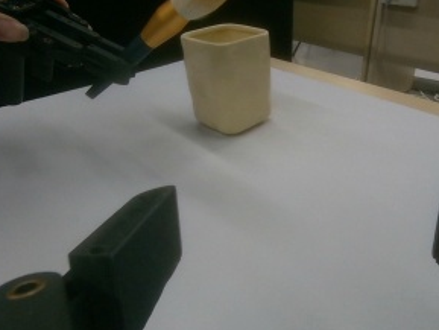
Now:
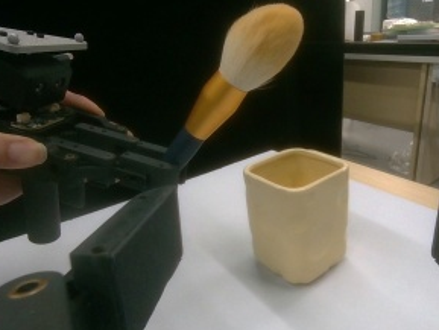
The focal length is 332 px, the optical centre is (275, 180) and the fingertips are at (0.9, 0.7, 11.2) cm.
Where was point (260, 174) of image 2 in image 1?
[195, 37]
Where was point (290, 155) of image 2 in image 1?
[223, 29]
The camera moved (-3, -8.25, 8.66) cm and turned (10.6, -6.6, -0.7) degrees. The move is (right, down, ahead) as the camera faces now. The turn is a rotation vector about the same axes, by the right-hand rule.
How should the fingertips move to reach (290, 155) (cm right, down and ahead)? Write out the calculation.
In image 1: (223, 29)
Lens distortion: small
Without the rotation = (223, 29) rotated by (-10.6, 6.6, 0.7) degrees = (265, 99)
Parallax in y = 99 - 155 = -56 px
Pixels from centre = 99 - 180 = -81 px
Depth = (focal length * move down - pixels from centre * move ahead) / parallax = (332 * (-8.25) - (-81) * 8.66) / (-56) = (-2739 - (-701.46)) / (-56) = -2037.54 / (-56) = 36.4 cm
Right of the camera = (x - centre x) * depth / focal length = (290 - 275) * 36.4 / 332 = 1.6 cm
Down from the camera = (y - centre y) * depth / focal length = (155 - 180) * 36.4 / 332 = -2.7 cm
Offset = (right, down, depth) - fingertips = (1.6, -2.7, 36.4) - (0.9, 0.7, 11.2) = (0.7, -3.4, 25.2) cm
Would closing now pinch that exact spot? no
